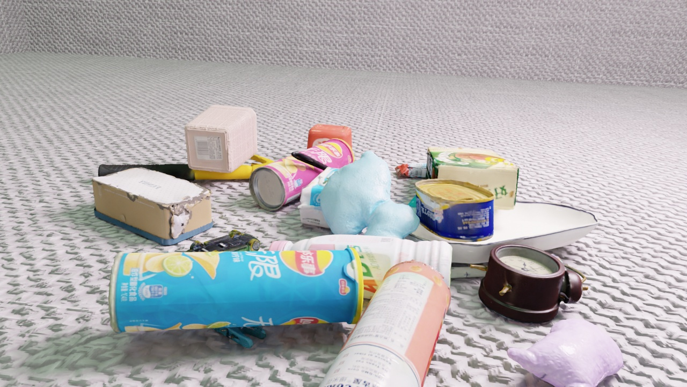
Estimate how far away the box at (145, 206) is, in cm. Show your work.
Edges: (92, 186), (213, 225)
True size across the view ≈ 17.6 cm
Size in the image = √((213 - 92)² + (225 - 186)²) = 127 px
Focal length ≈ 490 px
Distance from the camera = focal length × true size / size in the image = 490 × 17.6 / 127 = 67.9 cm
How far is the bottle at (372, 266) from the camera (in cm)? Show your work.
Edges: (268, 248), (451, 248)
True size across the view ≈ 19.8 cm
Size in the image = 451 - 268 = 183 px
Distance from the camera = focal length × true size / size in the image = 490 × 19.8 / 183 = 53.0 cm
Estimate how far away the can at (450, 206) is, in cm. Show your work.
Edges: (415, 209), (493, 209)
True size across the view ≈ 9.5 cm
Size in the image = 493 - 415 = 78 px
Distance from the camera = focal length × true size / size in the image = 490 × 9.5 / 78 = 59.7 cm
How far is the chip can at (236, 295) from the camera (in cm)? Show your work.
Edges: (109, 292), (363, 286)
True size across the view ≈ 22.9 cm
Size in the image = √((363 - 109)² + (292 - 286)²) = 254 px
Distance from the camera = focal length × true size / size in the image = 490 × 22.9 / 254 = 44.2 cm
